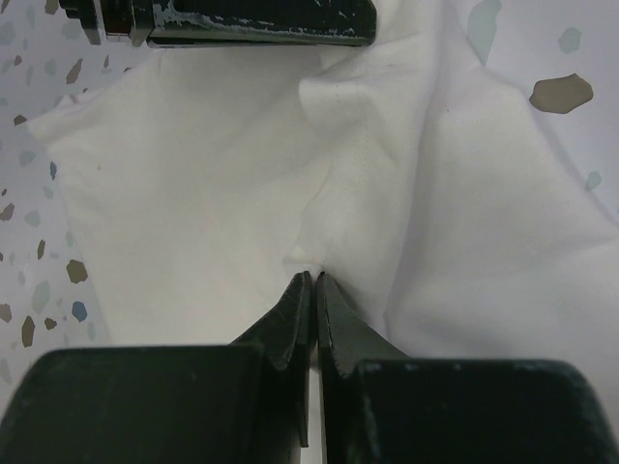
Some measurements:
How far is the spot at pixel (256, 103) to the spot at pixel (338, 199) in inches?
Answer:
2.8
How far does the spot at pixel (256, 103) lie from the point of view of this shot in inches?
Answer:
7.1
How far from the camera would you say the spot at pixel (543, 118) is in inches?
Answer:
5.3
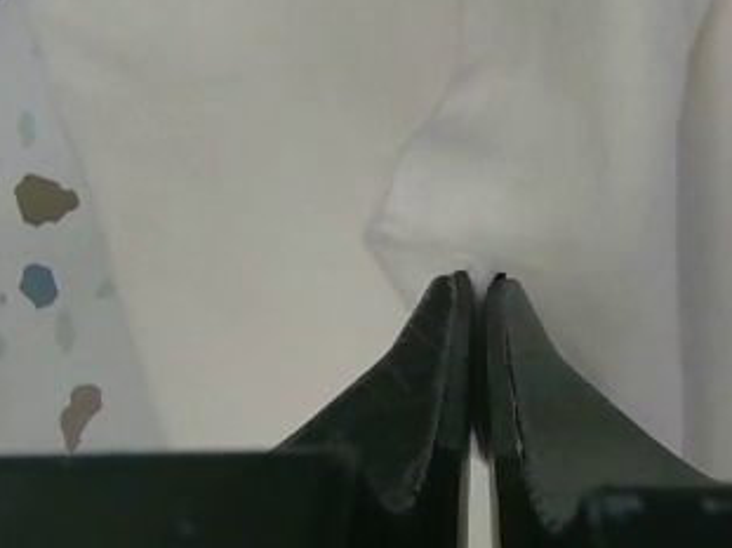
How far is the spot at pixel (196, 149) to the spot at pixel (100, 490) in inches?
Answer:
9.1
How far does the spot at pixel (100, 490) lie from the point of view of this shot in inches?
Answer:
1.4
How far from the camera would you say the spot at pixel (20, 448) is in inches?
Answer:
11.2
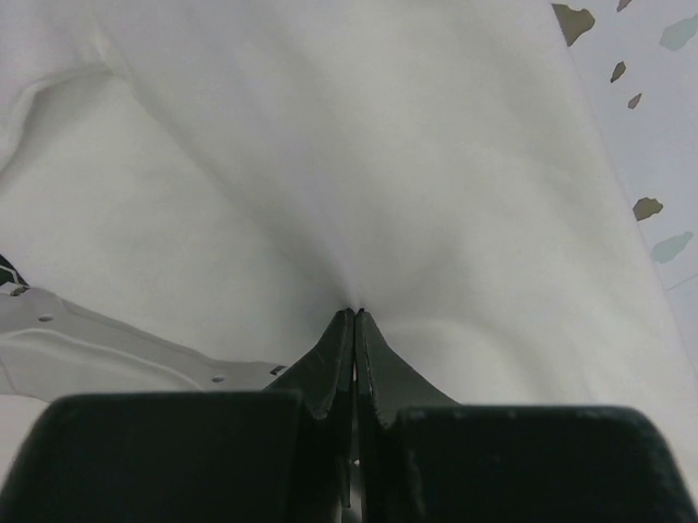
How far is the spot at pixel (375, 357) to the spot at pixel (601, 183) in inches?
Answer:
4.0
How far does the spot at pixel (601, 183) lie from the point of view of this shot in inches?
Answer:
5.6
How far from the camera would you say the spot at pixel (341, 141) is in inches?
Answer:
5.0
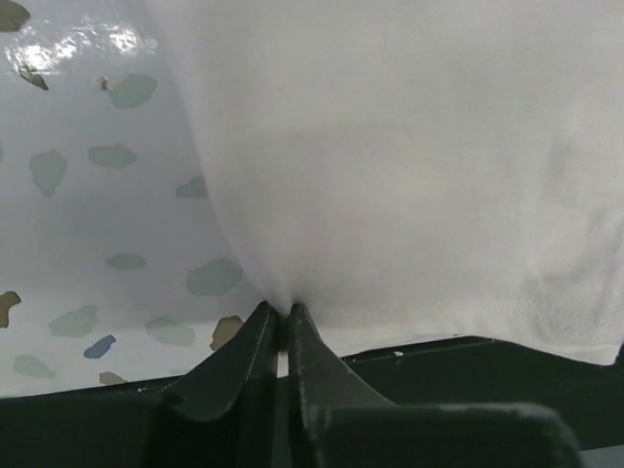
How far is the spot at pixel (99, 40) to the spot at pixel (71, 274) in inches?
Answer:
2.8
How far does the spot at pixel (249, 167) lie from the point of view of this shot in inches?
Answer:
4.5
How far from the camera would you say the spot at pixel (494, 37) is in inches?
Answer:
3.9
